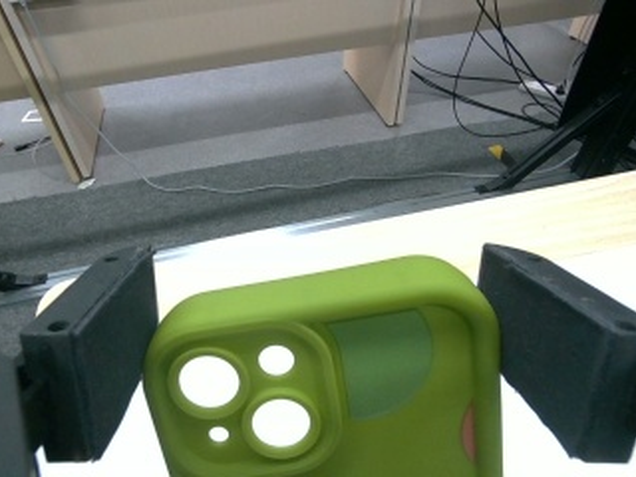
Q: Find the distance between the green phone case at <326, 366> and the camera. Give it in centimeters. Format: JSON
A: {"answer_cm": 8.8}
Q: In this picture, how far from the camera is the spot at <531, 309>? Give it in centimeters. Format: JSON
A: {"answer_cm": 8.5}
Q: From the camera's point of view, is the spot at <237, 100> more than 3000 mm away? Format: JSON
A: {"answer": false}
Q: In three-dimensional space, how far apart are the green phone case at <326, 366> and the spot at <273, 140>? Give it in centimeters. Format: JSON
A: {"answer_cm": 166.6}
